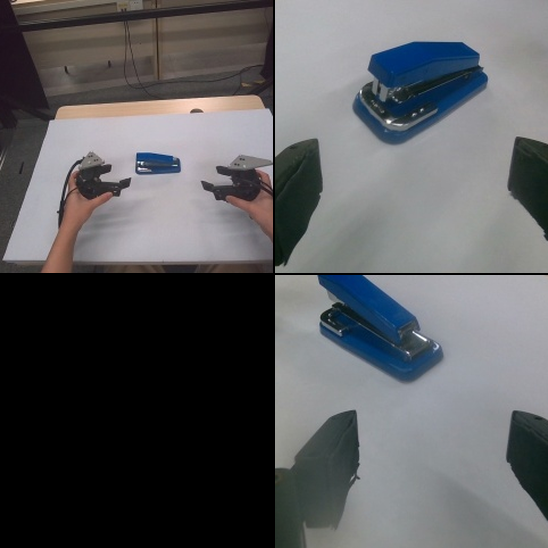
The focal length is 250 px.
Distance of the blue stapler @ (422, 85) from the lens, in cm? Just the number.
20.1
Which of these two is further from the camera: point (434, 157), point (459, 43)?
point (459, 43)
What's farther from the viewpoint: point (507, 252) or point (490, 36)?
point (490, 36)
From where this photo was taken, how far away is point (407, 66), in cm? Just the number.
16.5
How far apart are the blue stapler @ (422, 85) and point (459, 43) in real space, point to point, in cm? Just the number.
6.0
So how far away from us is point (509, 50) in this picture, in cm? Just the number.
31.6
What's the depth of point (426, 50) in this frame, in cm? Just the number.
18.2
